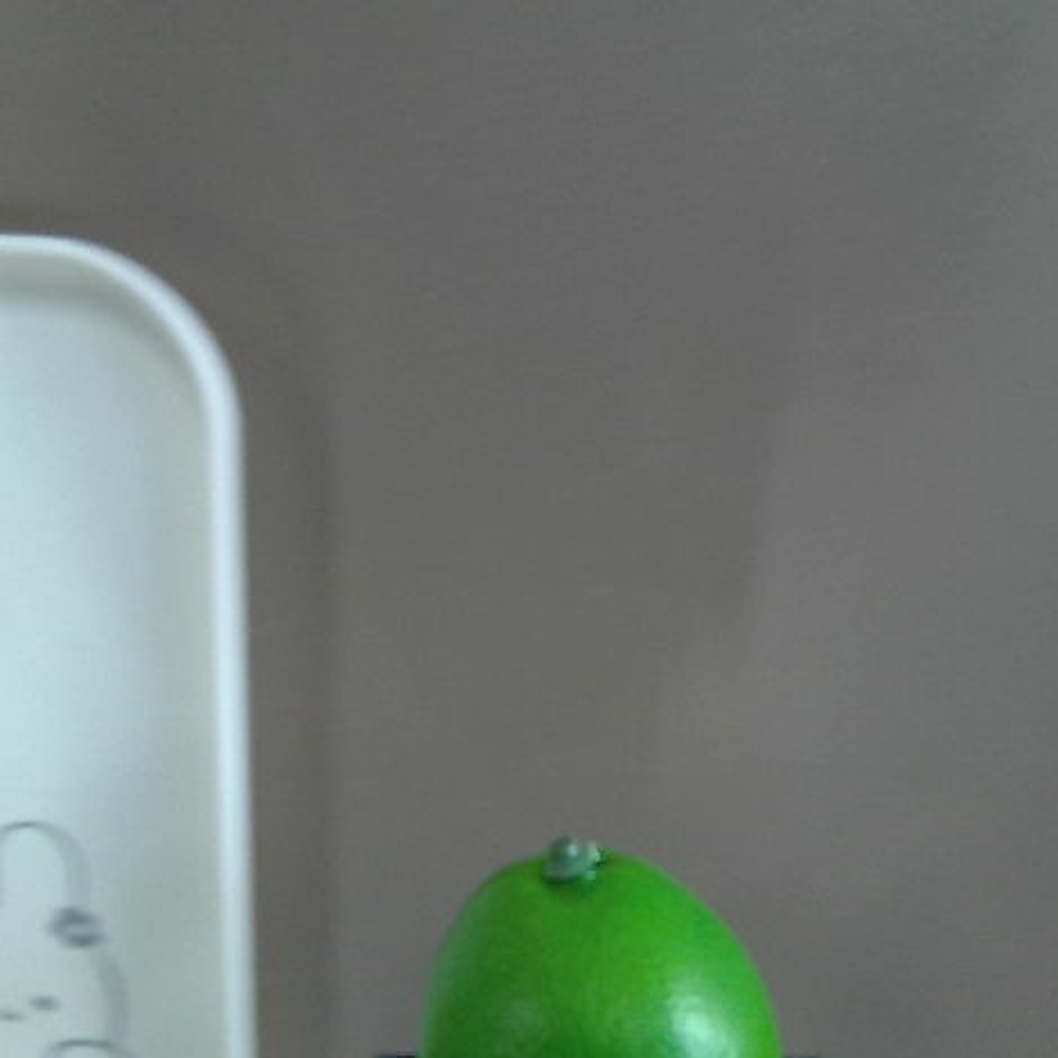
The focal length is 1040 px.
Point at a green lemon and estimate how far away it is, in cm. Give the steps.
Pixel: (583, 968)
Opposite edges: (436, 960), (750, 960)
Span in the image = 750 - 436 = 314 px
Actual span ~ 4.3 cm
Depth = focal length * actual span / span in the image = 1040 * 4.3 / 314 = 14.2 cm
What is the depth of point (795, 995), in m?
0.220
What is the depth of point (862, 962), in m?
0.218
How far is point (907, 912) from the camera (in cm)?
21.5
